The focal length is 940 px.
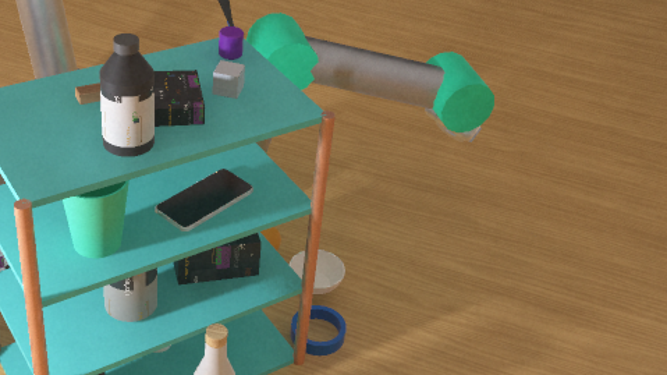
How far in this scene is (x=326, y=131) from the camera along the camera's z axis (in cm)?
129.3

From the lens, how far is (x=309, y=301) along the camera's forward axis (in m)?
1.495

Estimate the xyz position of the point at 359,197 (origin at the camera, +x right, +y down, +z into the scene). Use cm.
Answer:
(5.4, 2.0, 195.5)

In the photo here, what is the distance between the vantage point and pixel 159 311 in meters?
1.409

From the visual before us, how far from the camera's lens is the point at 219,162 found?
1445mm

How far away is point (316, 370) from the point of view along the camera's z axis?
5.180 ft

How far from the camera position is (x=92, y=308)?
4.590ft

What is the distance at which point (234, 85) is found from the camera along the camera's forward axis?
1.283m

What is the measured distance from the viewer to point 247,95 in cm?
130.5

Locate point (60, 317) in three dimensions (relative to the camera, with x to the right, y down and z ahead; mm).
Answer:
(-399, 189, 1380)

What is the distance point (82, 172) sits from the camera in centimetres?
113.4
